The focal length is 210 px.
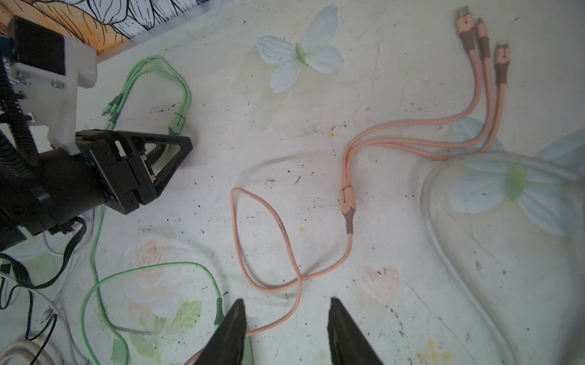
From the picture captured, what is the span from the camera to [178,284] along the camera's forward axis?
0.26 metres

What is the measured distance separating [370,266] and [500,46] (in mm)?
221

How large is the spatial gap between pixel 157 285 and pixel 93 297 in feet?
0.40

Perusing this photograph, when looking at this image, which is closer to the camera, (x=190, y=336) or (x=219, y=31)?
(x=190, y=336)

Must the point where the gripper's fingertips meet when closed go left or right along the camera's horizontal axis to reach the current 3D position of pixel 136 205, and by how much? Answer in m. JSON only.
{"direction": "left", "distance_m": 0.144}

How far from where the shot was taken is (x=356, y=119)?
217 millimetres

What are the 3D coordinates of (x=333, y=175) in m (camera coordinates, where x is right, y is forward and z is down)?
(0.049, 0.217, -0.018)

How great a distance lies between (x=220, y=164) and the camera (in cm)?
26.1

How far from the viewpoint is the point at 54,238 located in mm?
341

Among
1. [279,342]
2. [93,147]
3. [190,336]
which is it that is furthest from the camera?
[190,336]

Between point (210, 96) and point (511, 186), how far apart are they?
0.33 m

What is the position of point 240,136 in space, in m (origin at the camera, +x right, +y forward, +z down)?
(-0.058, 0.257, -0.067)

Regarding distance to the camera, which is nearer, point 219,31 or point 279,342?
point 279,342

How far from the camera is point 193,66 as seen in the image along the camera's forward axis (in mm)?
296

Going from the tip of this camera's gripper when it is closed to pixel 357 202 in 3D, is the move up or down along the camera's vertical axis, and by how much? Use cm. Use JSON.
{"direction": "up", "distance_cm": 4.1}

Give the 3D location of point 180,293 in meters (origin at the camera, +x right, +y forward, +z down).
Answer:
(-0.132, 0.254, 0.116)

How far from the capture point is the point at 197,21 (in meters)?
0.30

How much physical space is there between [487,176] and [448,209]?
4.1 cm

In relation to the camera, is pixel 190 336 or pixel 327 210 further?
pixel 190 336

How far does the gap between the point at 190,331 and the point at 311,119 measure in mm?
272

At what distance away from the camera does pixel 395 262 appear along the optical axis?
19.0 cm

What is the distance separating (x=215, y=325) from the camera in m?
0.23

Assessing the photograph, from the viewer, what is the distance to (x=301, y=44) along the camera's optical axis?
0.815 feet

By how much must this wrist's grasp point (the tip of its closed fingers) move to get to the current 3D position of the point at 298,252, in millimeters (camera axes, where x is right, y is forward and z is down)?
(14, 123, 8)

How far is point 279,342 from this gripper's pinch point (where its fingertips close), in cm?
15.0

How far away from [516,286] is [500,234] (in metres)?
0.04

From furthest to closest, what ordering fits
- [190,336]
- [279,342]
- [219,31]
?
[219,31], [190,336], [279,342]
